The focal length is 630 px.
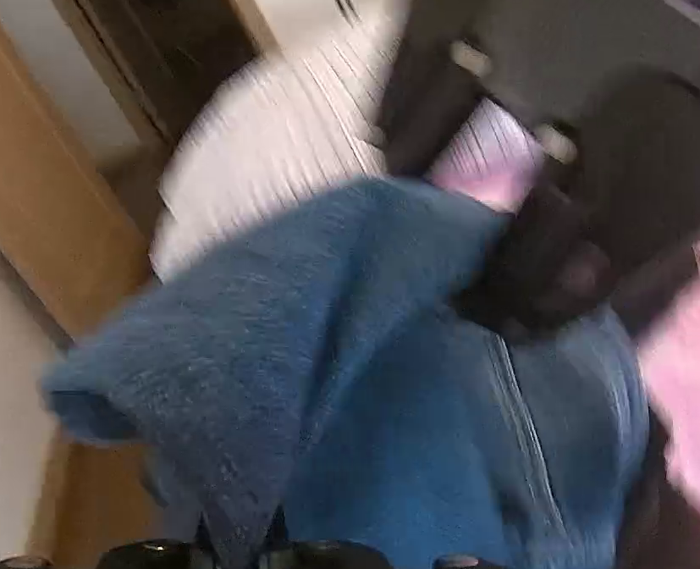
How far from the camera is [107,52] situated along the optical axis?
2110 mm

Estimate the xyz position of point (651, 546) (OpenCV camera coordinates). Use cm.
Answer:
(17.9, 14.0, 30.8)

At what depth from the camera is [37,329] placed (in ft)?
4.238

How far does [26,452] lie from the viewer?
43.28 inches

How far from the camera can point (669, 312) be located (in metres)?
0.500

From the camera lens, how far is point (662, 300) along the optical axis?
496mm

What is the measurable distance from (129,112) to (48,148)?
0.787 m

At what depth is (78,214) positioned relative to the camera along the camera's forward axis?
1.505 m

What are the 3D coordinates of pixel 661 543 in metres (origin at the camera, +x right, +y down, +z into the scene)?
(0.191, 0.142, 0.317)

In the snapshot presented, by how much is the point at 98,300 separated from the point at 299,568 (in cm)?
149.1

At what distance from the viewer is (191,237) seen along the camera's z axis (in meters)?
0.773

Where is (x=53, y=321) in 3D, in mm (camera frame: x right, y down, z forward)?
(-692, 73, 1360)

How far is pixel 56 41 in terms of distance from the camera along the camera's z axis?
80.68 inches

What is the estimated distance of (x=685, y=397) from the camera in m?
0.437
